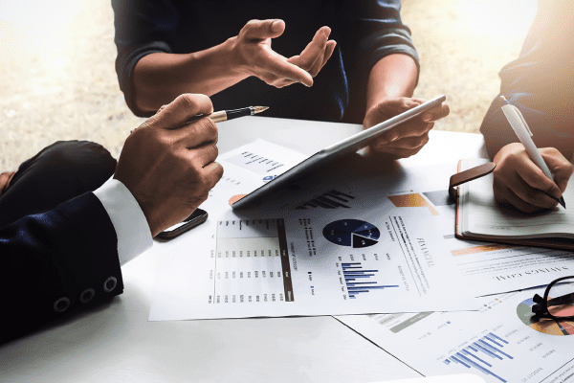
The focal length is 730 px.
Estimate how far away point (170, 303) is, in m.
0.619
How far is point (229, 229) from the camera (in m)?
0.717
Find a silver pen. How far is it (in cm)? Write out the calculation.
Location: (527, 140)
Edges: (501, 96), (565, 207)
Size in pixels = √((565 - 501)² + (207 - 96)²) = 128 px
Actual size ≈ 13.4 cm
Distance = focal length · actual size / size in pixels = 730 · 13.4 / 128 = 76.4 cm
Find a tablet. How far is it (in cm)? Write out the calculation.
Location: (331, 154)
Edges: (231, 206), (444, 97)
Size in pixels = √((444 - 231)² + (206 - 97)²) = 239 px
Actual size ≈ 23.1 cm
Distance = focal length · actual size / size in pixels = 730 · 23.1 / 239 = 70.6 cm
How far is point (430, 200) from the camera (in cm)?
77.2
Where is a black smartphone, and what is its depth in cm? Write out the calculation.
Location: (184, 225)
Edges: (157, 239), (207, 212)
Size in pixels = √((207 - 157)² + (239 - 212)²) = 57 px
Actual size ≈ 5.6 cm
Distance = focal length · actual size / size in pixels = 730 · 5.6 / 57 = 71.7 cm
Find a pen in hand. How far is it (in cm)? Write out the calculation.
Location: (225, 115)
Edges: (129, 132), (268, 107)
Size in pixels = √((268 - 129)² + (132 - 107)²) = 141 px
Actual size ≈ 14.0 cm
Distance = focal length · actual size / size in pixels = 730 · 14.0 / 141 = 72.5 cm
